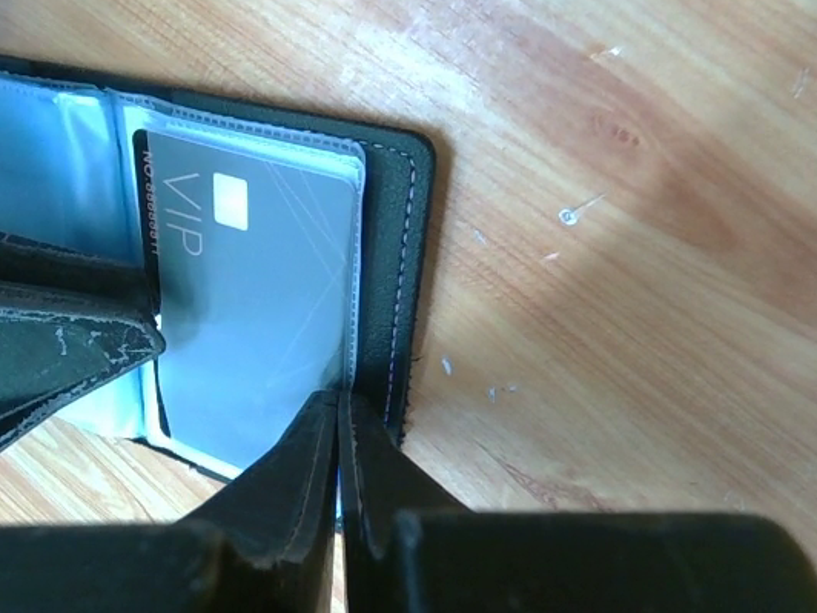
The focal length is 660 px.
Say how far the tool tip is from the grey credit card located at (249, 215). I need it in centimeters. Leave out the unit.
4.5
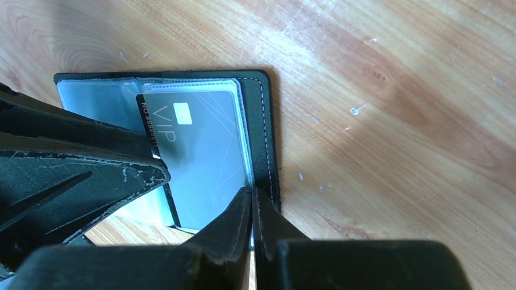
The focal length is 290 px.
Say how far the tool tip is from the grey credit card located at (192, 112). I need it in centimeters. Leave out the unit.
4.8
